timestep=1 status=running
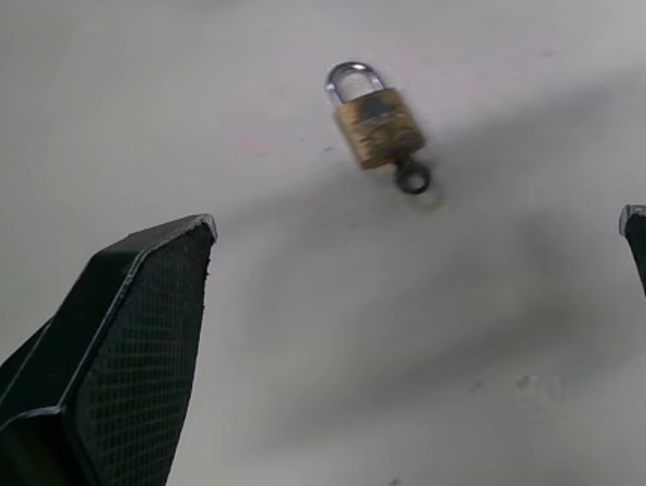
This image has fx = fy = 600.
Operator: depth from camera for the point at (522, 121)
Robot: The point at (522, 121) appears at a camera distance of 0.199 metres.
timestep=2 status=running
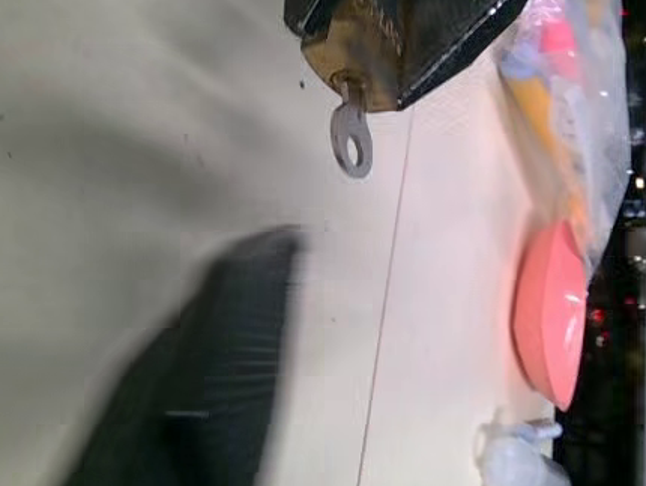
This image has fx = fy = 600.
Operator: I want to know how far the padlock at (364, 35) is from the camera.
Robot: The camera's distance to the padlock at (364, 35) comes out to 0.099 metres.
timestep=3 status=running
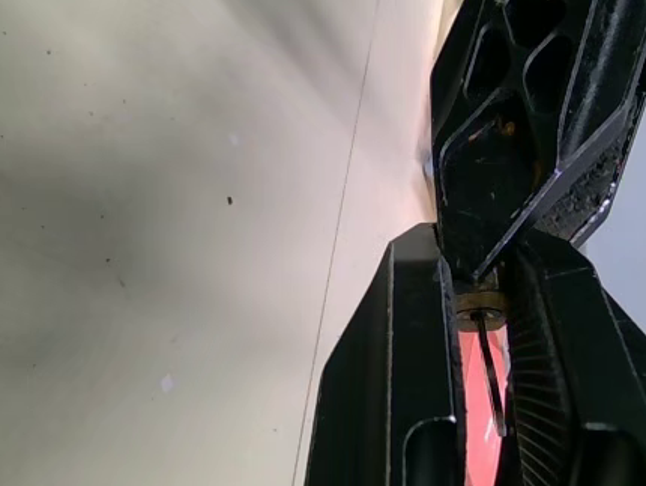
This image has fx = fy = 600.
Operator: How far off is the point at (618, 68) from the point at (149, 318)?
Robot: The direct distance between the point at (149, 318) and the point at (618, 68) works out to 0.131 metres.
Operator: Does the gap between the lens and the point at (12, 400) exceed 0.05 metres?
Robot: Yes
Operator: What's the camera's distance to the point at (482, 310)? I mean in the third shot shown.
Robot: Looking through the camera, the point at (482, 310) is about 0.083 metres away.
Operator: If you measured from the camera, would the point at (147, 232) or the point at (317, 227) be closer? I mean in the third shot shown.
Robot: Of the point at (147, 232) and the point at (317, 227), the camera is closer to the point at (147, 232).
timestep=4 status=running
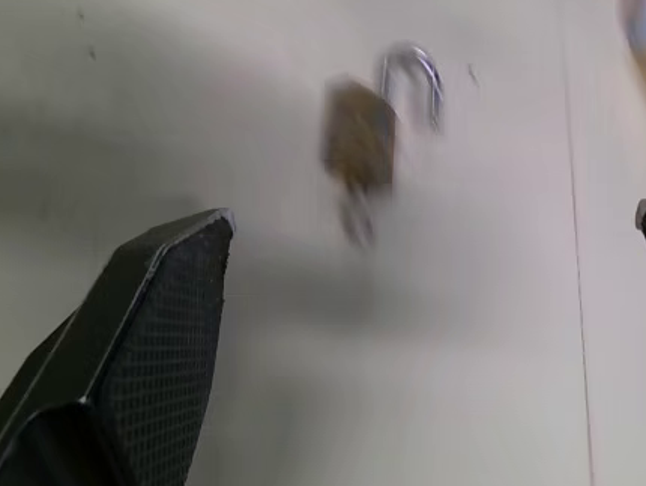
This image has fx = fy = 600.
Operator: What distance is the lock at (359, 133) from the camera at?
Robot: The lock at (359, 133) has a depth from the camera of 0.156 metres.
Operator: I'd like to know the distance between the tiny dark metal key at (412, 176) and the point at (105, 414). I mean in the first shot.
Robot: The distance from the tiny dark metal key at (412, 176) to the point at (105, 414) is 0.142 metres.
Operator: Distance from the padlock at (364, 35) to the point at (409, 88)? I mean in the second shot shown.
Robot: distance from the point at (409, 88) to the padlock at (364, 35) is roughly 0.015 metres
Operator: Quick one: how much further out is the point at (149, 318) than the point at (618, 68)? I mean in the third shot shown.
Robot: From the viewpoint, the point at (149, 318) is farther than the point at (618, 68) by approximately 0.083 metres.
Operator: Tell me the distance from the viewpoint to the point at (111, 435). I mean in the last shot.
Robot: The distance between the lens and the point at (111, 435) is 0.063 metres.
